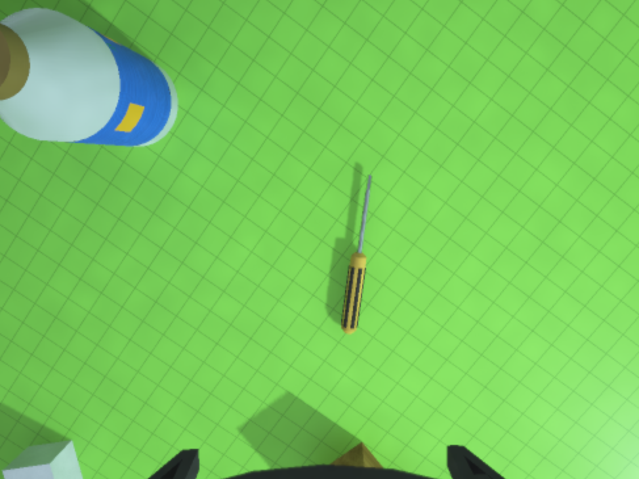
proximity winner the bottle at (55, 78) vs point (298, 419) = The bottle at (55, 78).
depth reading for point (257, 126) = 14.4 inches.
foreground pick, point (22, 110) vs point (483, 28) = Point (22, 110).
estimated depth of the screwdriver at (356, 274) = 14.5 inches.
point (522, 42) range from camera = 13.9 inches.
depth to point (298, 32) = 14.1 inches.
